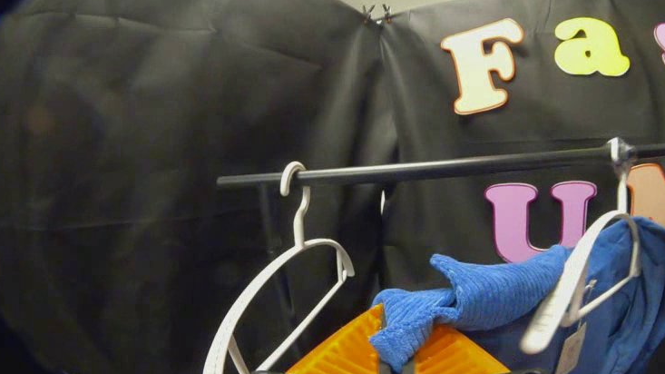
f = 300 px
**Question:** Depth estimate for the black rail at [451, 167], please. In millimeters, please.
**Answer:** About 234 mm.

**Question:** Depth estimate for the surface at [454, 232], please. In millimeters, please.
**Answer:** About 787 mm.

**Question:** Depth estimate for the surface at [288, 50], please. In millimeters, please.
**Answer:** About 644 mm.

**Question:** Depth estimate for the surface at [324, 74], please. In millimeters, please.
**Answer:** About 730 mm.

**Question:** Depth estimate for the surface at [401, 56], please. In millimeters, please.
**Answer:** About 913 mm.

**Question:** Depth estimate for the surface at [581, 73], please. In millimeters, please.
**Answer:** About 503 mm.

